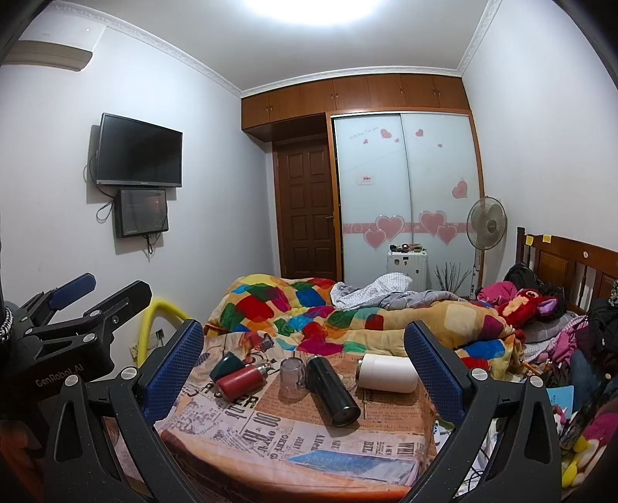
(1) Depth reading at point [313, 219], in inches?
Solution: 122.6 inches
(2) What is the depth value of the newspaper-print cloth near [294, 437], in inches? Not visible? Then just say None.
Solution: 14.7 inches
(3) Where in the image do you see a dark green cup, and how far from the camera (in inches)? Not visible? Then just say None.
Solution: [226, 366], 21.5 inches
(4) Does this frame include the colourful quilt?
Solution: yes
